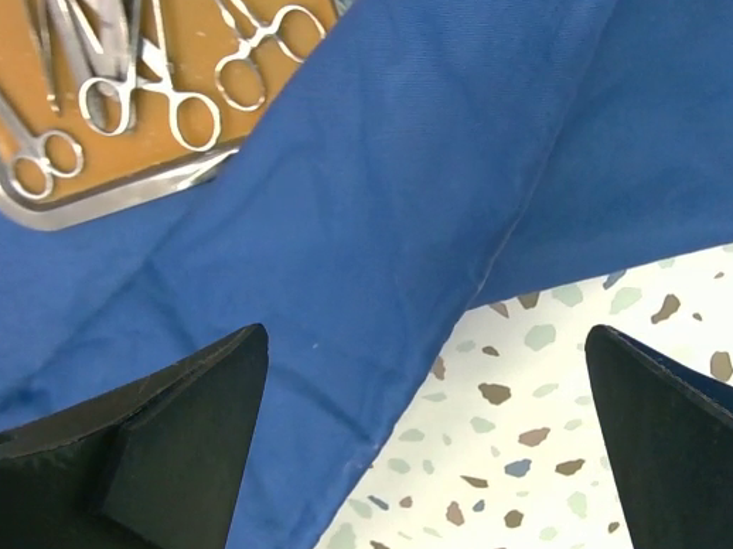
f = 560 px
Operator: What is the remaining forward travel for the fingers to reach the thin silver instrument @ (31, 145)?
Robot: 0.183 meters
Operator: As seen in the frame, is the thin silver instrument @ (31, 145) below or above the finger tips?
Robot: above
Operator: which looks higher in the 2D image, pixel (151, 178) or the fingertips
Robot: pixel (151, 178)
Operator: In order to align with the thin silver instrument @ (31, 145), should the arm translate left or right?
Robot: left
